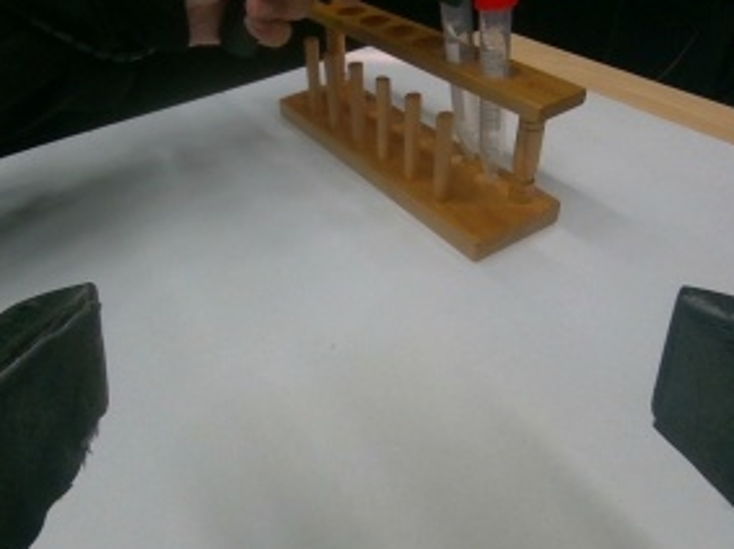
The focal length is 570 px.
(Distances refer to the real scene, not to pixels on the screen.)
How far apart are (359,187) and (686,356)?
319 mm

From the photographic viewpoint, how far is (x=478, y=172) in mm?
374

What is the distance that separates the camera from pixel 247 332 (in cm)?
29.3

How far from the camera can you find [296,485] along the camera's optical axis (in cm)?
22.9

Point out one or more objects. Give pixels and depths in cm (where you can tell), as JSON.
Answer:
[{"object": "rack", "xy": [421, 159]}, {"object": "red-capped tube", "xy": [494, 29], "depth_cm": 30.3}]

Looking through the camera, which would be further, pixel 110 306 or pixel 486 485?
pixel 110 306

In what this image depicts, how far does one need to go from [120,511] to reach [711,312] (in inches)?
8.75

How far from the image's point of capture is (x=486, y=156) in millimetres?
353

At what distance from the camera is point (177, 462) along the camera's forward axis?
0.778 ft

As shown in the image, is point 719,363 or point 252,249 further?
point 252,249

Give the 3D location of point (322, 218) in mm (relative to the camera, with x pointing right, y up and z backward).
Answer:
(-29, 36, -365)

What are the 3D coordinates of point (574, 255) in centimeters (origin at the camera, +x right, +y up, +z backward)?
(11.8, 1.1, -33.3)

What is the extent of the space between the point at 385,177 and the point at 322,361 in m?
0.15

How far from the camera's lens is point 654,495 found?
0.739 feet

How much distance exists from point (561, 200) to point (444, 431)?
0.20 metres

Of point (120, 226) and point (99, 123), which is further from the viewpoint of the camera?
point (99, 123)

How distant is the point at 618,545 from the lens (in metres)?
0.21

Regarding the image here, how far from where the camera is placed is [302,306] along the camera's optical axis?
12.05 inches
